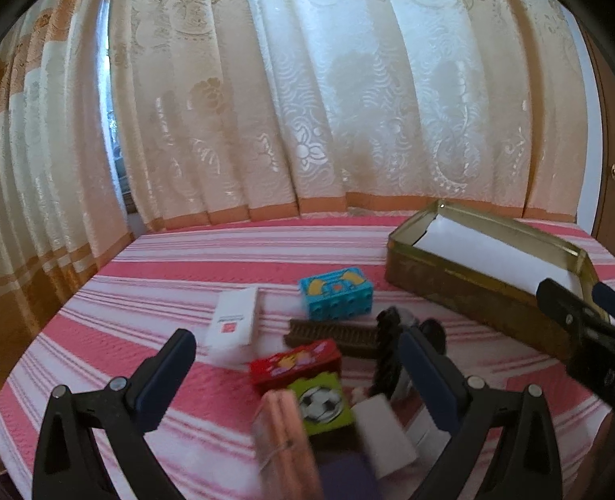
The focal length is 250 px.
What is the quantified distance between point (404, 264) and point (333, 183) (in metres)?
0.22

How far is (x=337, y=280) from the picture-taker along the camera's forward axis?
0.757 ft

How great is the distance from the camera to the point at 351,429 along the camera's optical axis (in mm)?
114

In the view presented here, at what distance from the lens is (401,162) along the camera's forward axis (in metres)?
0.38

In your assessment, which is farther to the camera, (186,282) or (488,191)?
(488,191)

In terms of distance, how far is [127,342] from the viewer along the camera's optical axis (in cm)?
20.6

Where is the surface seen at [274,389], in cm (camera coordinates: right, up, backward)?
(-2.2, -9.3, -14.5)

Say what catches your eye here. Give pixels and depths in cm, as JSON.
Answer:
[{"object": "white block", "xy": [380, 432], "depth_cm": 9.8}, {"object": "red brick", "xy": [296, 366], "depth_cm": 15.0}, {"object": "tin box", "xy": [456, 283], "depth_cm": 20.1}, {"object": "white carton", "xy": [233, 322], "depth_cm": 19.9}, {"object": "blue brick", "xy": [336, 293], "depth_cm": 21.4}]

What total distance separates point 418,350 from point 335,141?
410 mm

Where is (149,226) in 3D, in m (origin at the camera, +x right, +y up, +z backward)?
(-0.383, 0.061, -0.507)

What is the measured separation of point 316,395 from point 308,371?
0.02 metres

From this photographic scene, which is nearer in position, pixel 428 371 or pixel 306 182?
pixel 428 371

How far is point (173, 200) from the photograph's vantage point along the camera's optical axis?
46.6 centimetres

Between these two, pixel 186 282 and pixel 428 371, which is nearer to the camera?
pixel 428 371

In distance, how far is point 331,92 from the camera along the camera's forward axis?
14.80 inches

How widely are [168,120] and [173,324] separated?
379 millimetres

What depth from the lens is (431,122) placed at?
360 mm

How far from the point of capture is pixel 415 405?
0.453ft
